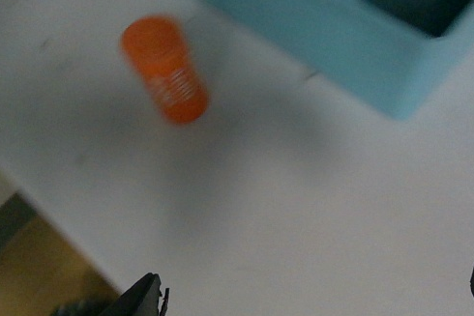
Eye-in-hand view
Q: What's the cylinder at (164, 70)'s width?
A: The width of the cylinder at (164, 70) is 4.0 cm.
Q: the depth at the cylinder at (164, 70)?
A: The cylinder at (164, 70) lies at roughly 28.3 cm from the camera.
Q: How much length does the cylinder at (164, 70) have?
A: End to end, the cylinder at (164, 70) spans about 9.3 cm.
